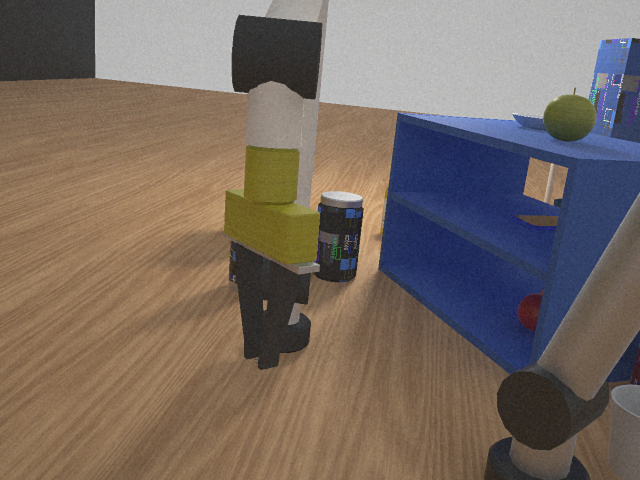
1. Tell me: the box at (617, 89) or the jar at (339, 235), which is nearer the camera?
The jar.
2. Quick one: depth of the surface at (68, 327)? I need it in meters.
About 0.871 m.
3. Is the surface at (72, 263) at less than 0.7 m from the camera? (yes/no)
No.
